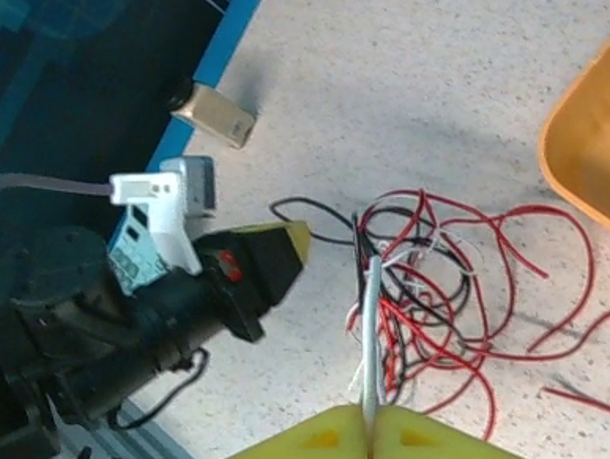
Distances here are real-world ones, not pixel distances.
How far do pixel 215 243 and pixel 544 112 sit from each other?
289 mm

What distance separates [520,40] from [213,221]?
37.7cm

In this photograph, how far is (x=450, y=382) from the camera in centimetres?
47.2

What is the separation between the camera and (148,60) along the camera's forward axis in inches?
31.55

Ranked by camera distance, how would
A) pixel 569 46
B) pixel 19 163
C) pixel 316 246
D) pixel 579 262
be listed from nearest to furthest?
pixel 579 262 < pixel 569 46 < pixel 316 246 < pixel 19 163

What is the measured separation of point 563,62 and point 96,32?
1.749 feet

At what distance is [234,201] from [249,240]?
273 millimetres

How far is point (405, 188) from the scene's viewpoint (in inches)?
21.94

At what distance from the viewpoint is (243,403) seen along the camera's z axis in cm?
59.2

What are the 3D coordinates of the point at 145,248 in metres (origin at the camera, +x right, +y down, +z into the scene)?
(-0.180, 0.021, 0.725)

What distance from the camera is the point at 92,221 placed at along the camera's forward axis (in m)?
0.816

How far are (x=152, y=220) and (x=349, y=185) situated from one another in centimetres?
24.0

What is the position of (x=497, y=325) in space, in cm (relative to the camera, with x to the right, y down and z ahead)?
(14.7, 7.3, 46.2)

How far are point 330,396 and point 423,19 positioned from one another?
0.378 metres

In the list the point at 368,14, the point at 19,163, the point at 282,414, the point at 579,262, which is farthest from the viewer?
the point at 19,163

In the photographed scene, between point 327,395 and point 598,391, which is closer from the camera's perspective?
point 598,391

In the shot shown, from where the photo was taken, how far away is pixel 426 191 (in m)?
0.540

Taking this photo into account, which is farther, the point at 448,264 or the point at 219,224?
the point at 219,224

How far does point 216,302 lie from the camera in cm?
41.1

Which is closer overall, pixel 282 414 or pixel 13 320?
pixel 13 320

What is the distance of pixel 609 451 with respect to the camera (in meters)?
0.388

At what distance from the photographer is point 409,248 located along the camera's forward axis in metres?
0.517

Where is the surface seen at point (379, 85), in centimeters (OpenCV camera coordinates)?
(7.6, -14.6, 62.0)
